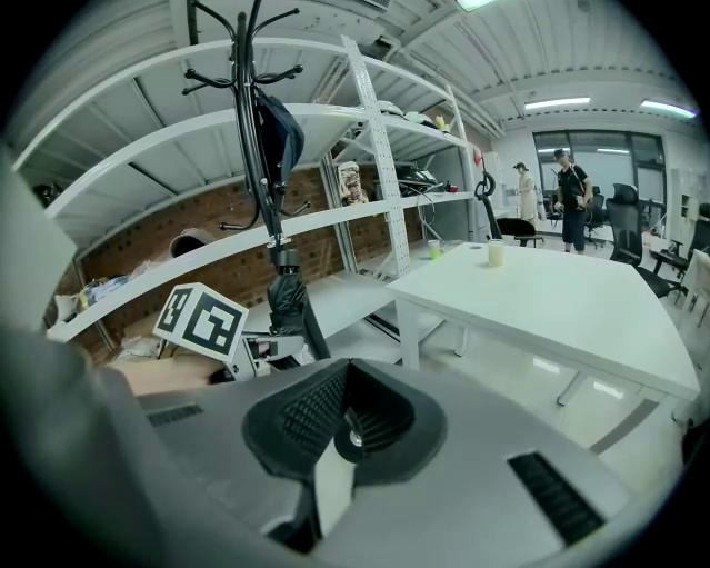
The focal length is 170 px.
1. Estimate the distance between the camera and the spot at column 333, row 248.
about 51.5in
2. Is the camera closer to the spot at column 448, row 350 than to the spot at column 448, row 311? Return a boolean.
false
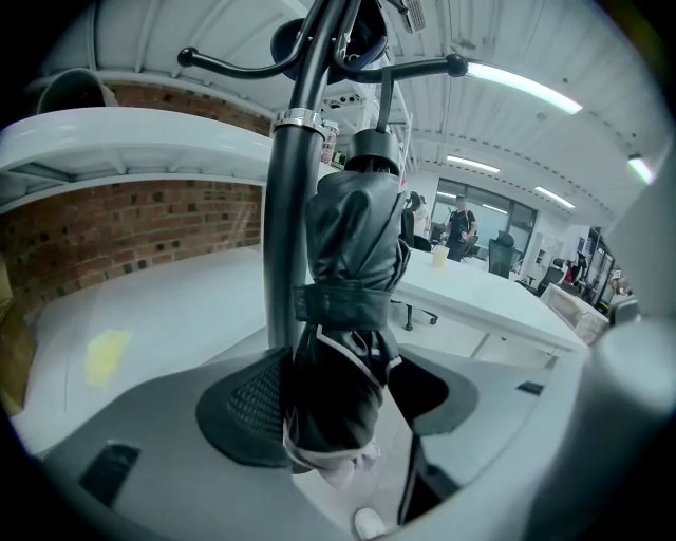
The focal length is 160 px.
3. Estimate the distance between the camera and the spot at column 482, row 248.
about 139.5in
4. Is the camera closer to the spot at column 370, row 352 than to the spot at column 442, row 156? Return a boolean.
true
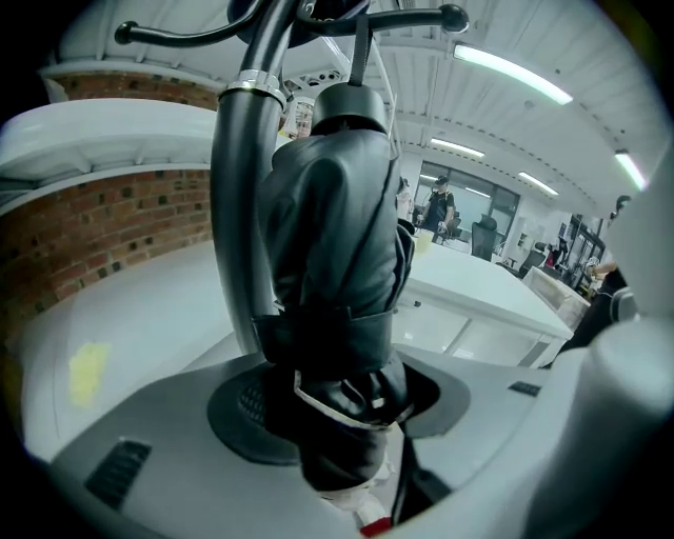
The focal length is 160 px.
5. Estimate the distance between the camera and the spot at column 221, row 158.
about 3.2in
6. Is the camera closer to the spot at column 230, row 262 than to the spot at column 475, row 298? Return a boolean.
true
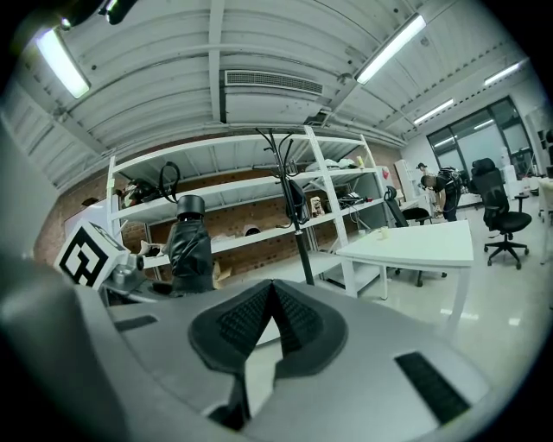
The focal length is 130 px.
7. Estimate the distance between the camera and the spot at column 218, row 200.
about 49.9in
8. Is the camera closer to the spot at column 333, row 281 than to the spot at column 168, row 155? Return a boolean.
false
